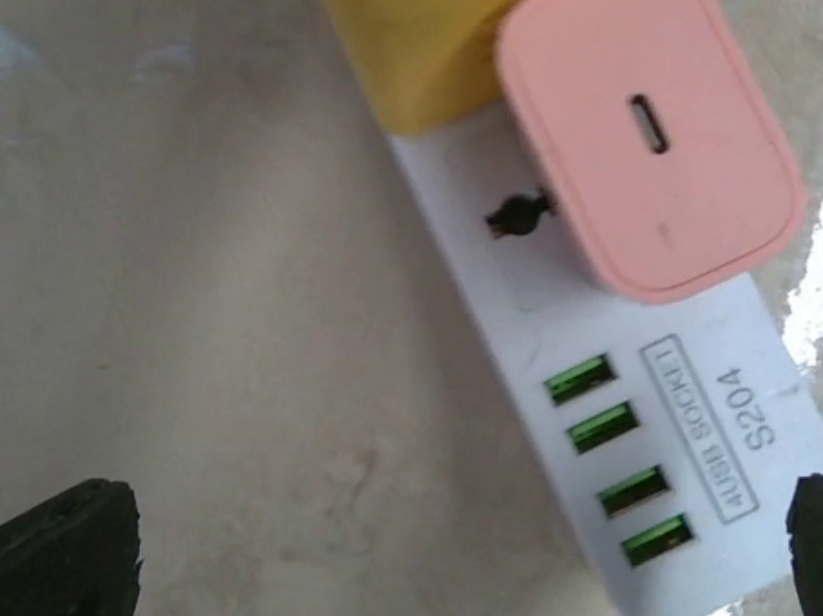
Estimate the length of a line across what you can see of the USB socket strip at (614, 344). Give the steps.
Physical size ≈ 4.9 cm
Edge pixels: (511, 394), (751, 280)
Apparent size = √((751 − 511)² + (394 − 280)²) = 266 px
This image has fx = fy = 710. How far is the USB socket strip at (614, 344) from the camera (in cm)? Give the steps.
Depth = focal length × physical size / apparent size = 710 × 4.9 / 266 = 13.1 cm
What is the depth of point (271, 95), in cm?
16.5
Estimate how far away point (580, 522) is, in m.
0.125
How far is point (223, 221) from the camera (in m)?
0.162
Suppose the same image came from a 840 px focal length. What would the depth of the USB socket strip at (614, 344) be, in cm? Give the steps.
Depth = focal length × physical size / apparent size = 840 × 4.9 / 266 = 15.5 cm
